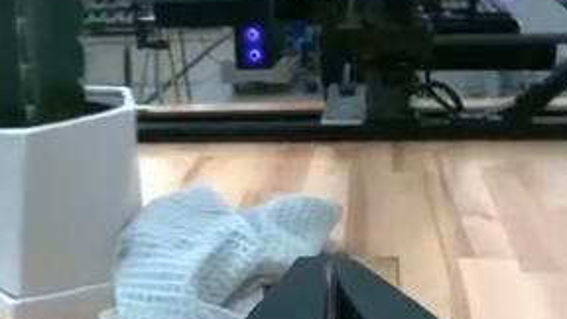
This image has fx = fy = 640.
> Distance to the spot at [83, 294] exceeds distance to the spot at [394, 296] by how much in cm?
33.8
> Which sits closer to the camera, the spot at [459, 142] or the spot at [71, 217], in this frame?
spot at [71, 217]
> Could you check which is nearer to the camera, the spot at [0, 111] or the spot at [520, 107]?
spot at [0, 111]
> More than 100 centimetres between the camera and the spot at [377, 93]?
Nope
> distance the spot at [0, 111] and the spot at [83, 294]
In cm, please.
13.3
